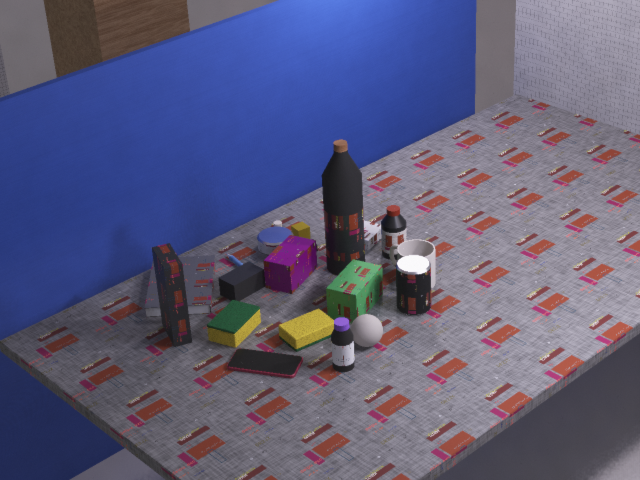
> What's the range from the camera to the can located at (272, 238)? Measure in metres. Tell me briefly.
About 2.85 m from the camera.
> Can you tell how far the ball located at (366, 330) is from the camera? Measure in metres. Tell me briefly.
I'd estimate 2.47 m.
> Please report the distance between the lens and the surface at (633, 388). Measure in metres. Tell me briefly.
Looks like 3.33 m.
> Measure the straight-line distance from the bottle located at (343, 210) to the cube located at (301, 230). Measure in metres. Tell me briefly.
Best guess: 0.24 m.
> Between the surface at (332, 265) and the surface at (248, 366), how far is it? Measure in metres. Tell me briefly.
Best guess: 0.39 m.
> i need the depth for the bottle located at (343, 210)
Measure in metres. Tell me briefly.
2.67 m or so.
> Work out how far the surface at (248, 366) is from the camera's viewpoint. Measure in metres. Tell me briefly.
Close to 2.46 m.
